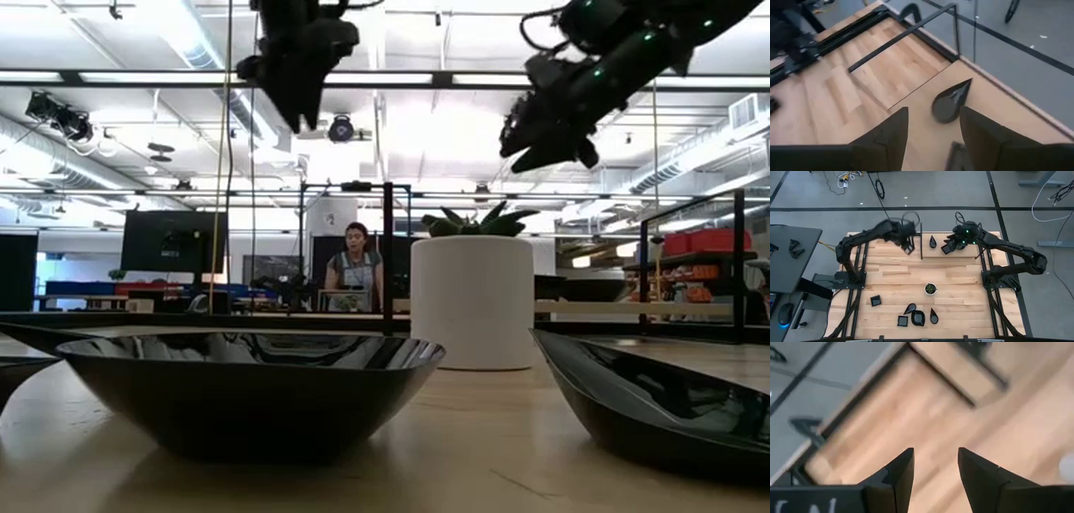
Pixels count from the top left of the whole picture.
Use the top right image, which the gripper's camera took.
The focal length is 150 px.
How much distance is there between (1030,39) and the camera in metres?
1.445

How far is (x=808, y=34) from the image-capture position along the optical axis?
0.593m

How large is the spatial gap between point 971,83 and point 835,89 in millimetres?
388

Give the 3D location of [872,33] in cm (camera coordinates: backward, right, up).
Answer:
(-58.9, -18.5, 20.6)

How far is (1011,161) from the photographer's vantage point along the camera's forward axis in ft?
0.183

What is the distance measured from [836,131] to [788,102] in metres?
0.231

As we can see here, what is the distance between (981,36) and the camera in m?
1.619

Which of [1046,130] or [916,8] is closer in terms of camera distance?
[1046,130]

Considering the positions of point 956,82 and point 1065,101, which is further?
point 1065,101

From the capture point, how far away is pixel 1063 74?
1188mm

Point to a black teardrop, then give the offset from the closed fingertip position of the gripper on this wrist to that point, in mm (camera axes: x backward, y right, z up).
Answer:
(950,102), offset (-172, 43, -11)

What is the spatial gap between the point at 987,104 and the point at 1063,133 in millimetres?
114

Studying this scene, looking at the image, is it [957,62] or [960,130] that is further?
[957,62]

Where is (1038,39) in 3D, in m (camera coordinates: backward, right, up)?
(-1.425, 1.096, 0.439)

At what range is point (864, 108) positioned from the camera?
0.399 meters

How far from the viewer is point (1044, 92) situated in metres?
1.149

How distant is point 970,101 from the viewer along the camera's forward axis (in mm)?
293

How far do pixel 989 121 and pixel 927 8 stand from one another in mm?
2400
